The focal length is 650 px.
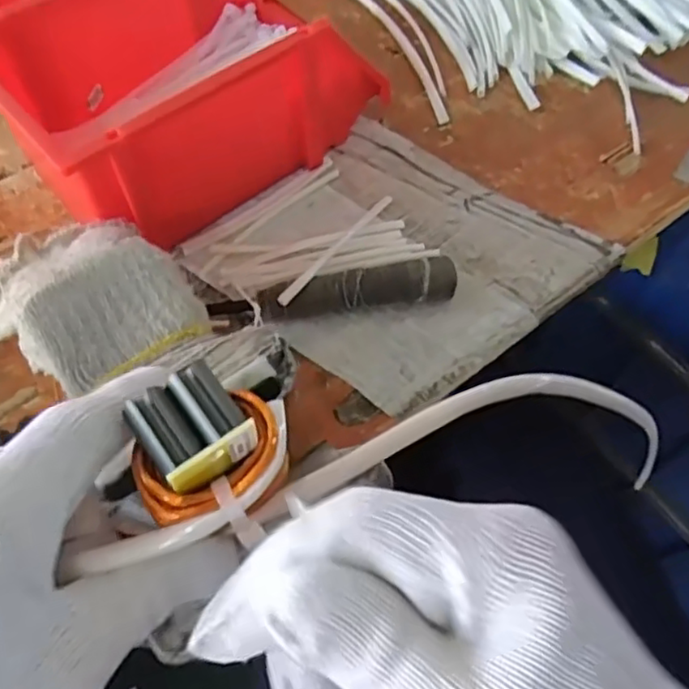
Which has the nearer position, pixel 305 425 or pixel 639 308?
pixel 305 425

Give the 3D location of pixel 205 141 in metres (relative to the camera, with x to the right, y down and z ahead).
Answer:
(-0.088, -0.129, 0.411)

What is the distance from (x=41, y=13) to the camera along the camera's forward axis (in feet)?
1.430

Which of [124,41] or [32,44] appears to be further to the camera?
[124,41]

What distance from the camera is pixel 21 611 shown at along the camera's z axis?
0.171 metres

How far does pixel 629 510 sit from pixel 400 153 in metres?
0.706

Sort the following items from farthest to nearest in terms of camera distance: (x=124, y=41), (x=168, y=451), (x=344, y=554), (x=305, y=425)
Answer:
(x=124, y=41)
(x=305, y=425)
(x=168, y=451)
(x=344, y=554)

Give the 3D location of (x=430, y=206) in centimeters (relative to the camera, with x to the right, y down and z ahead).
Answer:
(6.5, -10.3, 48.5)

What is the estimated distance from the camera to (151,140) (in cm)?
37.5

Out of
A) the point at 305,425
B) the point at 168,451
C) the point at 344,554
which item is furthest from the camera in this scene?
the point at 305,425

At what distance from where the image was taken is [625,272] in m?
0.735

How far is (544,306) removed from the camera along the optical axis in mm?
445

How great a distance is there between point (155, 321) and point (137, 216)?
5.20 inches

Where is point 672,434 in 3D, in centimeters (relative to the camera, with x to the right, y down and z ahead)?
(41.8, 11.5, 82.5)

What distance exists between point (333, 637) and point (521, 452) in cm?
93.4

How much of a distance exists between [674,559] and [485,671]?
0.923 meters

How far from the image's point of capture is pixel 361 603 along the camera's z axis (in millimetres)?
167

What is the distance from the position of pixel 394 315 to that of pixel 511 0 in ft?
1.100

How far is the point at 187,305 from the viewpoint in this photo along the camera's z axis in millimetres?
307

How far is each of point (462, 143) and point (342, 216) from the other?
4.97 inches

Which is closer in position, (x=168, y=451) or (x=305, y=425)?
(x=168, y=451)

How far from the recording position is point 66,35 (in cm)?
45.6

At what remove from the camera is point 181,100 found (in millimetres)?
374
